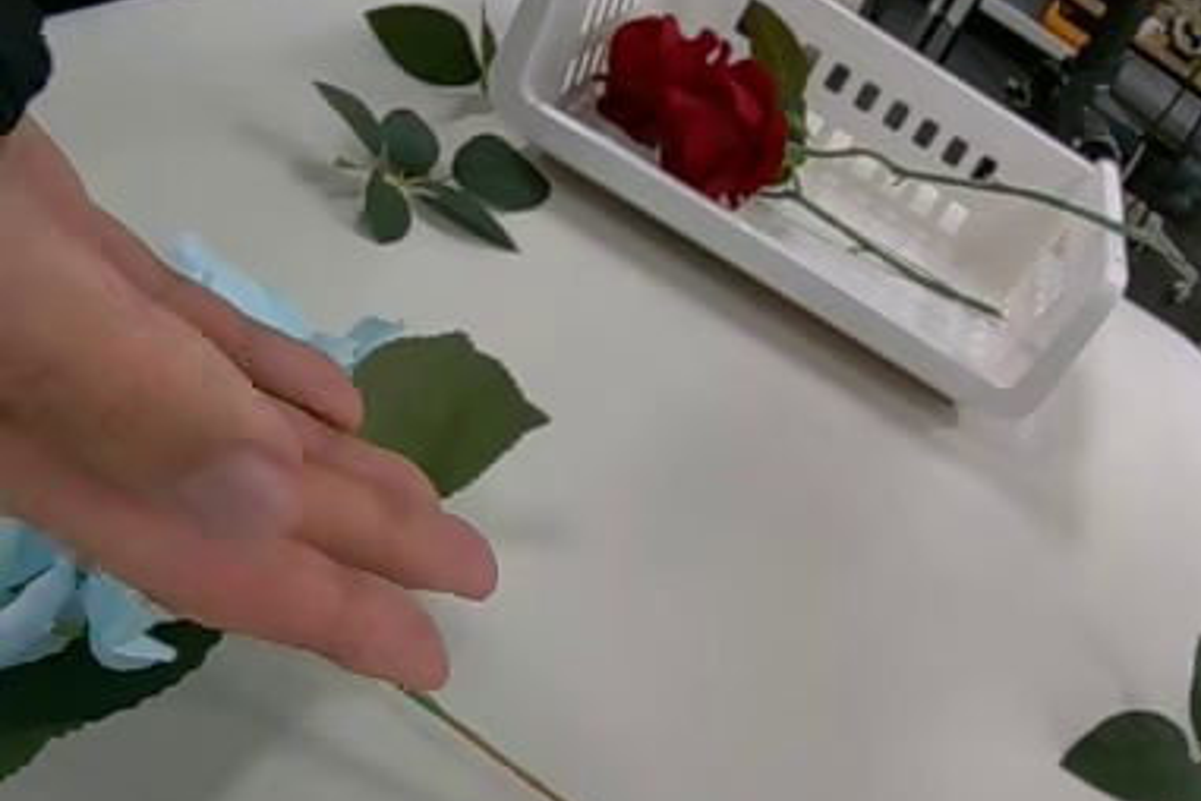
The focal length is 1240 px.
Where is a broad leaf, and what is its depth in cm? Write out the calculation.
Pixel: (433, 45)
Edges: (401, 67), (453, 16)
Apparent size = √((453 − 401)² + (67 − 16)²) = 73 px
Physical size ≈ 4.4 cm
Depth = focal length × physical size / apparent size = 1240 × 4.4 / 73 = 74.7 cm
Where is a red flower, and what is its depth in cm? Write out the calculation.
Pixel: (723, 130)
Edges: (609, 49), (783, 163)
Apparent size = √((783 − 609)² + (163 − 49)²) = 208 px
Physical size ≈ 12.7 cm
Depth = focal length × physical size / apparent size = 1240 × 12.7 / 208 = 75.7 cm
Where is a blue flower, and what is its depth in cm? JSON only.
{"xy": [45, 597], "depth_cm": 31.5}
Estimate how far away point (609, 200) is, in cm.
73.6
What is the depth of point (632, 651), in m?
0.46
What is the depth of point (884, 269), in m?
0.85
